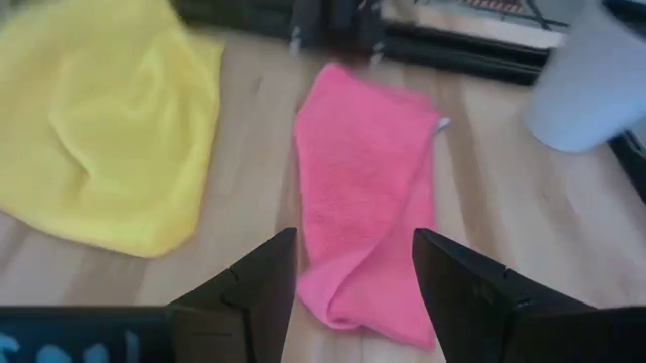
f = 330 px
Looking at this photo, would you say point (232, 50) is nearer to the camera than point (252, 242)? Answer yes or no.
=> No
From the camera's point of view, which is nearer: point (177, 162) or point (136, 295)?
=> Point (136, 295)
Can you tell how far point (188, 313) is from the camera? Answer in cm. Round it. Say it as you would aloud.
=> Four centimetres
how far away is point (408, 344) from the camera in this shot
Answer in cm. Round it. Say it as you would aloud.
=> Twenty-four centimetres
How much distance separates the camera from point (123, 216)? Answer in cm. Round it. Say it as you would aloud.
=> Twenty-five centimetres
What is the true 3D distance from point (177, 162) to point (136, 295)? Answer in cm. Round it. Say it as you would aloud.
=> Eleven centimetres
